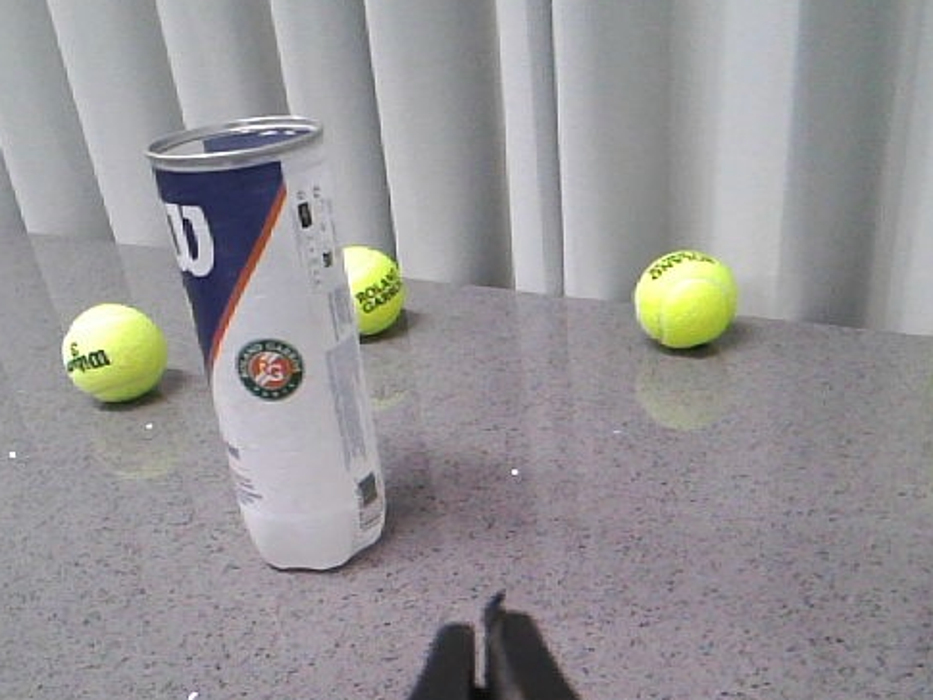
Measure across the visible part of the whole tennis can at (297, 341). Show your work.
True span: about 6.8 cm
Edge pixels: (204, 359), (357, 330)
Span in pixels = sqrt((357 - 204)^2 + (359 - 330)^2) = 156 px
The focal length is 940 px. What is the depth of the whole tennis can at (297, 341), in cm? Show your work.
Depth = focal length * true span / span in pixels = 940 * 6.8 / 156 = 41.0 cm
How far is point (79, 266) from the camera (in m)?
0.964
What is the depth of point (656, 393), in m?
0.618
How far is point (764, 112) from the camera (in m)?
0.649
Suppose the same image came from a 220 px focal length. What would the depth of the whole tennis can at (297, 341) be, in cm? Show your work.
Depth = focal length * true span / span in pixels = 220 * 6.8 / 156 = 9.6 cm
